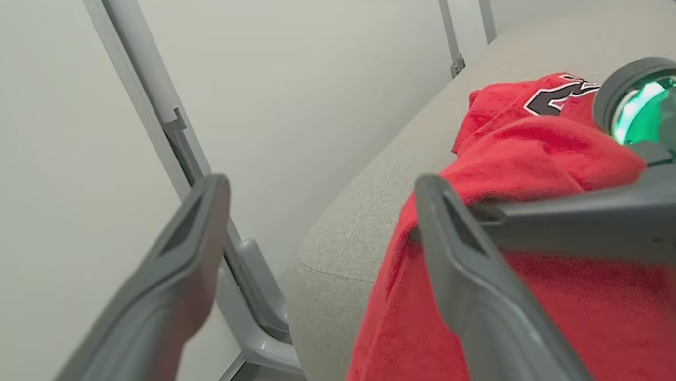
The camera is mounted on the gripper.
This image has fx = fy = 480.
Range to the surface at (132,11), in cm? ~67.7 cm
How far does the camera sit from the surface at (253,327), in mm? ~868 mm
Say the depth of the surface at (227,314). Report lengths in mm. ~835 mm
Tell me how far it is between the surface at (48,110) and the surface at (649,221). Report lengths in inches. ~25.6 in
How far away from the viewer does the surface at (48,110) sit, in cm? ~59.2 cm
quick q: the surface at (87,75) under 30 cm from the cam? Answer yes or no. no
